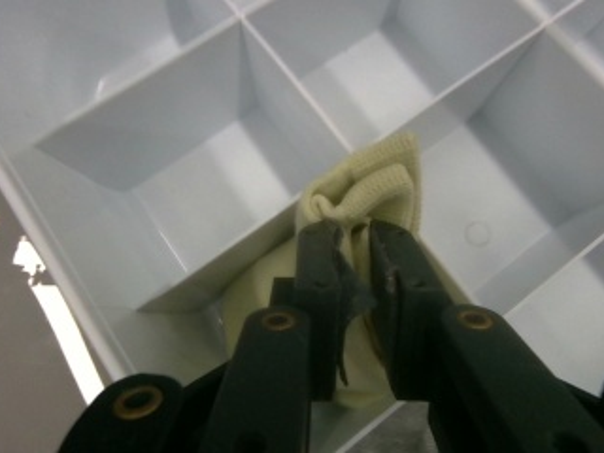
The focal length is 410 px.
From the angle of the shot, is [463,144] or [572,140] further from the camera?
[463,144]

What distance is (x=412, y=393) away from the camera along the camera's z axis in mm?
78

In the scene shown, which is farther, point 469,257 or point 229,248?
point 469,257

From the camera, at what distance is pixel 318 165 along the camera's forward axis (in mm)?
158

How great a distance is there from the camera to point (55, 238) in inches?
3.93

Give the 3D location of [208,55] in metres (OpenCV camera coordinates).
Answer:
(-0.031, -0.057, 0.138)

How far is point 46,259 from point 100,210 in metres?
0.057

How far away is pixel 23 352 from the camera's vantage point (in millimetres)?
162

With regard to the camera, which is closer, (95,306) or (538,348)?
(95,306)

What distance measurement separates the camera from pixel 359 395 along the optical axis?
0.094 m

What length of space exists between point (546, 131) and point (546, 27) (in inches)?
1.59

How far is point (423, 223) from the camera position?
0.172 meters

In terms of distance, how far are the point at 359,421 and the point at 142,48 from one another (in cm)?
18.0

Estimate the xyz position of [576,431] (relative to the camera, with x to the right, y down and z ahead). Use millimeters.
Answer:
(32, 24, 47)

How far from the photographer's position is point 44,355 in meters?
0.161

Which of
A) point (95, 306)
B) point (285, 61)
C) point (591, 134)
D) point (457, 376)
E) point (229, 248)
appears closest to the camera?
point (457, 376)

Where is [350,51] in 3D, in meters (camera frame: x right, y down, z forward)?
(0.022, -0.081, 0.190)

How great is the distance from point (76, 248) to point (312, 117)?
0.254ft

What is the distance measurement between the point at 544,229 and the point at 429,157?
0.057 metres

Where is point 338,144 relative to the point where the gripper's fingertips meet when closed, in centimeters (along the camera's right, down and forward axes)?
(-0.1, -3.2, 0.3)

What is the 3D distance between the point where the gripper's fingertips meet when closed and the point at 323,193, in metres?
0.022

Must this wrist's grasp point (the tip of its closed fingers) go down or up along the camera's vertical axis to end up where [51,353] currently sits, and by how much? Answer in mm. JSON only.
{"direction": "down", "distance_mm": 41}

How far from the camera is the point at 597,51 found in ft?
0.622

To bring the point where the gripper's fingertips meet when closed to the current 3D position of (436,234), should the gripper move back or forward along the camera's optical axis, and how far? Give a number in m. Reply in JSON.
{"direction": "forward", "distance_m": 0.059}

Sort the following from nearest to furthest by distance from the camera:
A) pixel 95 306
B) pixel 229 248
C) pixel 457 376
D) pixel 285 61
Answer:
pixel 457 376 → pixel 95 306 → pixel 229 248 → pixel 285 61

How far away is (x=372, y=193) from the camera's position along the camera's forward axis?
0.320ft
